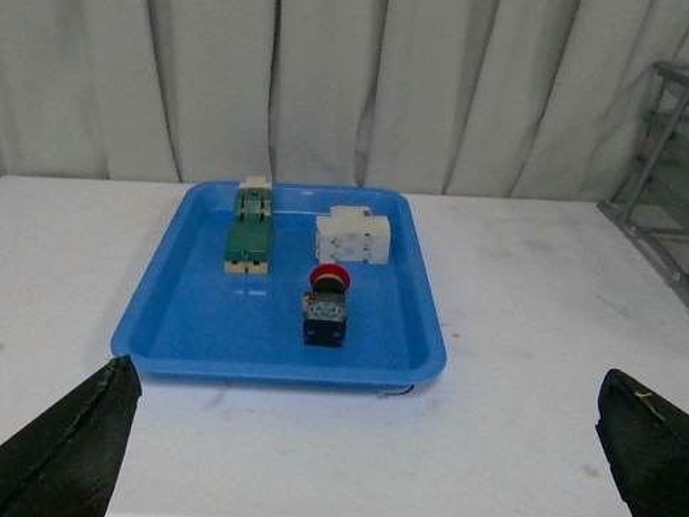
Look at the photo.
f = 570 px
- more distant: the spot at pixel x=615, y=7 or the spot at pixel x=96, y=507: spot at pixel x=615, y=7
- d(the spot at pixel x=200, y=3, the spot at pixel x=235, y=351) (mm): 370
- the spot at pixel x=200, y=3 depth value (mm): 587
- camera range gap the spot at pixel x=326, y=42 over the spot at pixel x=235, y=351 (mm): 140
- depth reading for the spot at pixel x=302, y=446 (mm): 406
- range the spot at pixel x=615, y=7 to the spot at pixel x=326, y=42 (mm): 307
- the spot at pixel x=96, y=507–the spot at pixel x=517, y=10 distance (mm): 645
- the spot at pixel x=517, y=10 camera distance (mm): 609
